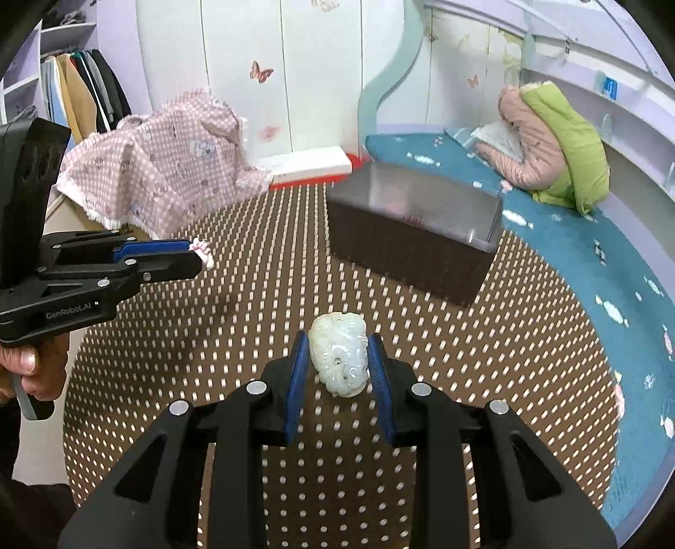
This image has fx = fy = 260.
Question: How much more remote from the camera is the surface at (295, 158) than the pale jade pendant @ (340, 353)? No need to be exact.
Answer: 114 cm

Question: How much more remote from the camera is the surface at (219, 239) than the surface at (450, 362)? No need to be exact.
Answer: 12 cm

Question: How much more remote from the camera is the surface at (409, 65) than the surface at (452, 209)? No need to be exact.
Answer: 83 cm

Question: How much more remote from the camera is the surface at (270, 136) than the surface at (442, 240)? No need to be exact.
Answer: 107 cm

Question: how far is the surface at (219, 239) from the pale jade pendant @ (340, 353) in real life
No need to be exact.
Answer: 24 cm

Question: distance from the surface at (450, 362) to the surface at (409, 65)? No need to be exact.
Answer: 149 cm

